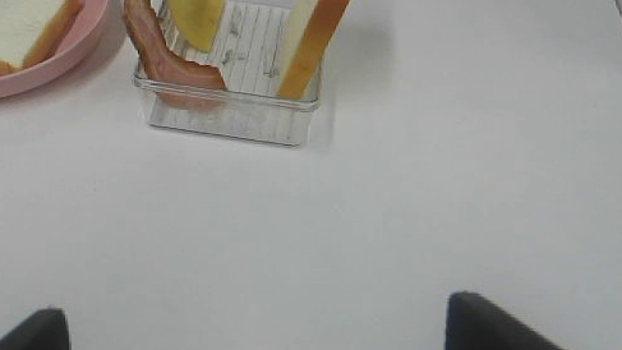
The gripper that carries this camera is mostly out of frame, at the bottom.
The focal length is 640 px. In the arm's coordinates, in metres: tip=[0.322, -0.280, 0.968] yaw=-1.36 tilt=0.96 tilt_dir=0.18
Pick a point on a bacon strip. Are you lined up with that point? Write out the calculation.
Bacon strip: at (165, 67)
Going straight down, the gripper lands: below the picture
Gap right in the picture ~ -0.043 m
Gap up in the picture ~ 0.284 m
Picture right, in the arm's axes = (cos(yaw), sin(yaw)) = (cos(-1.36), sin(-1.36)) = (0.209, -0.978)
Picture up, in the arm's axes = (-sin(yaw), cos(yaw)) = (0.978, 0.209)
Move = gap right * picture right + gap up * picture up = -0.043 * (0.209, -0.978) + 0.284 * (0.978, 0.209) = (0.269, 0.101) m
Goal = tip + move = (0.322, -0.280) + (0.269, 0.101) = (0.591, -0.179) m
Distance to move = sqrt(0.269**2 + 0.101**2) = 0.287 m
Lined up (within 0.02 m)? 0.287 >= 0.02, so no
